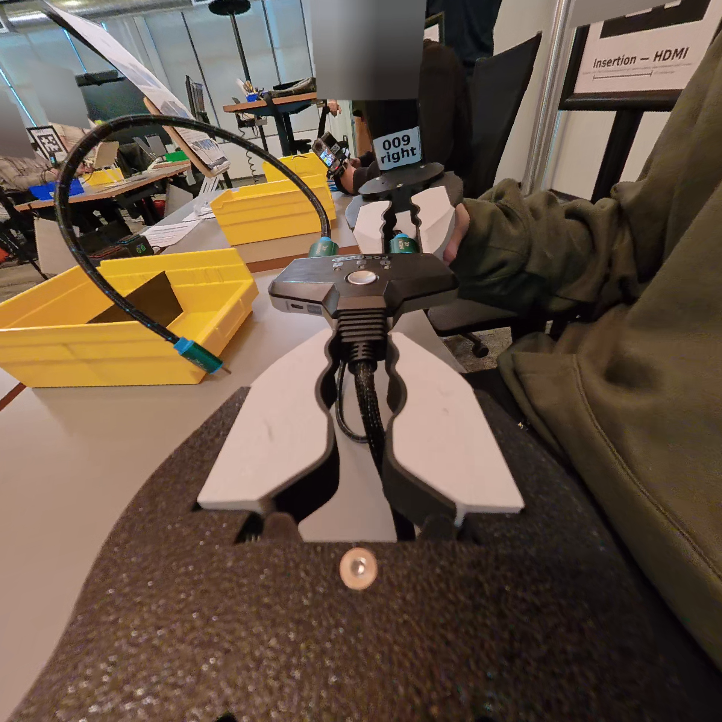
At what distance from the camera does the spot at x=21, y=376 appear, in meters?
0.40

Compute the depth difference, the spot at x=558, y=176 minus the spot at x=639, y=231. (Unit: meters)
2.76

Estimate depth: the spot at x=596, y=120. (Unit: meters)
2.52

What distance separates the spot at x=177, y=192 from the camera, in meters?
3.54

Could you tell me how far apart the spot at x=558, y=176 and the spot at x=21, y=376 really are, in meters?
4.09

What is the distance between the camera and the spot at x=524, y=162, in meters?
3.32

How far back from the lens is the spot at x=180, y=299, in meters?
0.53

